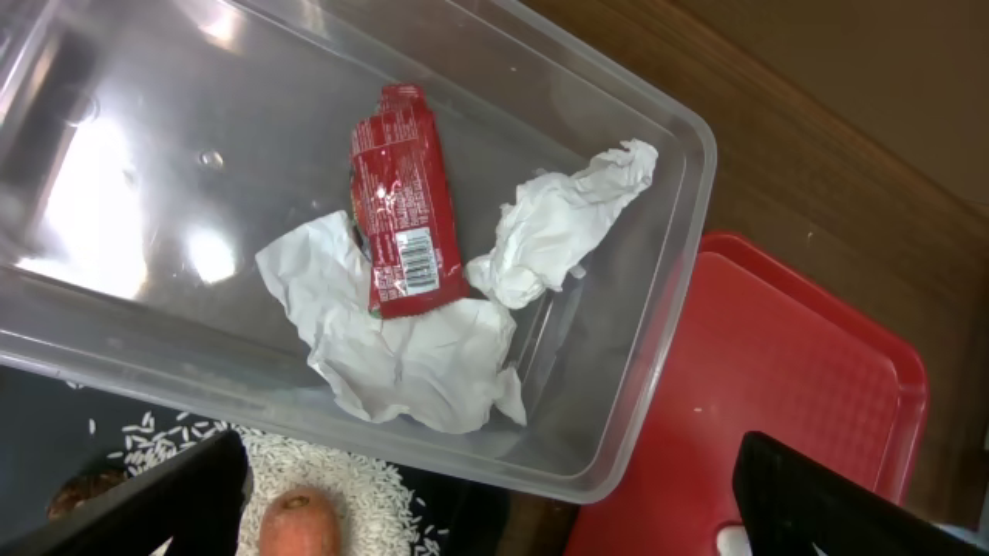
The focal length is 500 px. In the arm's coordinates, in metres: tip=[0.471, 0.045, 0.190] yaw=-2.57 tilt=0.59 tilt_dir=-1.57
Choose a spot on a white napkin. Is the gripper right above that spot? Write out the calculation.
White napkin: at (413, 365)
Where the gripper would land: (380, 358)
Gap right in the image ≈ 0.019 m
Gap up in the image ≈ -0.005 m
Image right, in the arm's axes = (cos(yaw), sin(yaw)) = (cos(-2.57), sin(-2.57)) = (-0.841, -0.541)
Image up, in the arm's axes = (-sin(yaw), cos(yaw)) = (0.541, -0.841)
Move = gap right × image right + gap up × image up = 0.019 × (-0.841, -0.541) + (-0.005) × (0.541, -0.841) = (-0.019, -0.006) m
New position = tip + move = (0.471, 0.045) + (-0.019, -0.006) = (0.452, 0.039) m
Distance to move = √((-0.019)² + (-0.006)²) = 0.01992 m
Lined up (within 0.02 m)? 0.01992 < 0.02, so yes
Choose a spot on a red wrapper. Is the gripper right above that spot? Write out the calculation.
Red wrapper: at (399, 193)
Where the gripper would land: (380, 358)
Gap right in the image ≈ 0.008 m
Gap up in the image ≈ 0.081 m
Image right, in the arm's axes = (cos(yaw), sin(yaw)) = (cos(-2.57), sin(-2.57)) = (-0.841, -0.541)
Image up, in the arm's axes = (-sin(yaw), cos(yaw)) = (0.541, -0.841)
Move = gap right × image right + gap up × image up = 0.008 × (-0.841, -0.541) + 0.081 × (0.541, -0.841) = (0.037, -0.072) m
New position = tip + move = (0.471, 0.045) + (0.037, -0.072) = (0.508, -0.027) m
Distance to move = √(0.037² + (-0.072)²) = 0.081 m
Lined up (within 0.02 m)? 0.081 ≥ 0.02, so no
